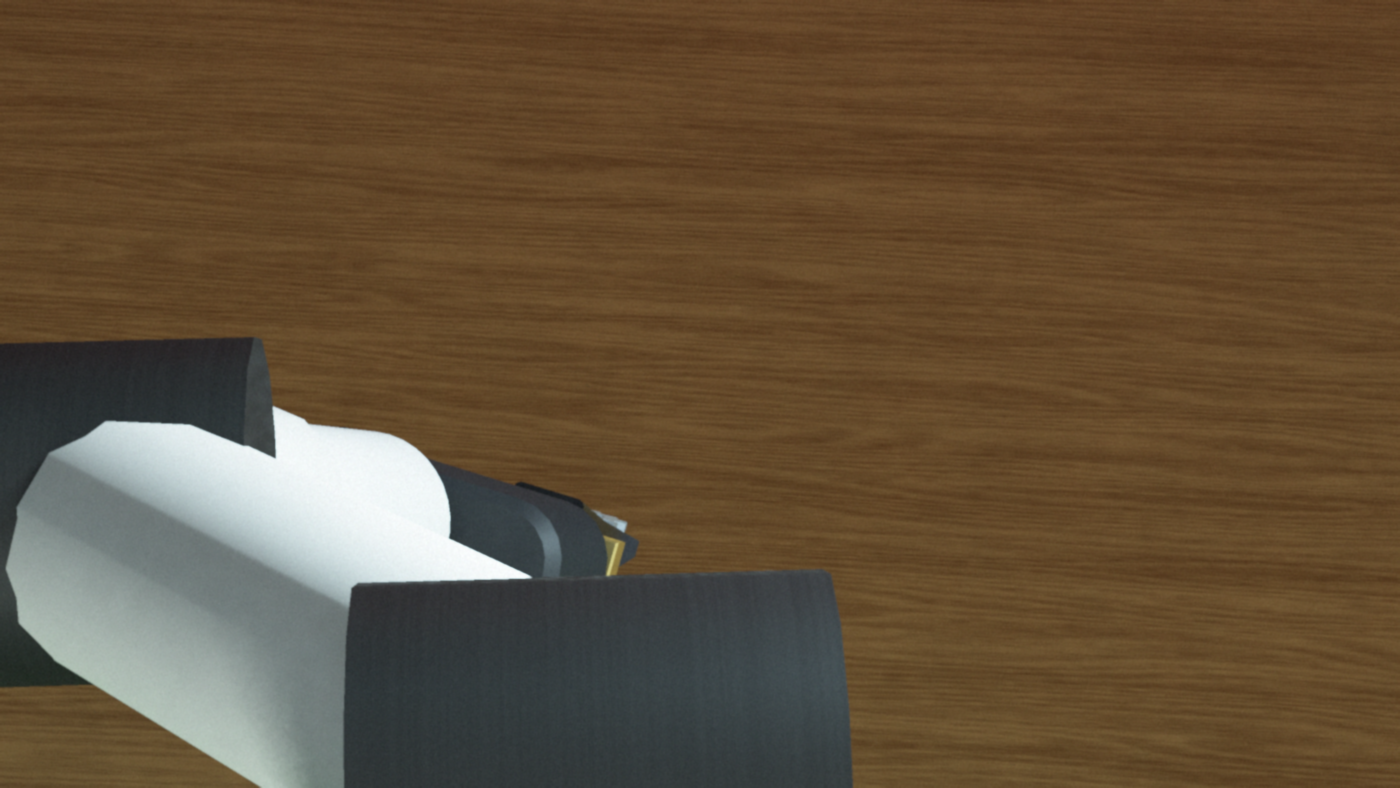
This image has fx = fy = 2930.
Between the point at (149,388) and the point at (415,452), how much farther out is the latter?
About 144 millimetres further away.

depth of the point at (628,558)
I'd say 800 millimetres.

Length of the straight line joining the point at (149,388) and the point at (709,647)?
roughly 155 millimetres

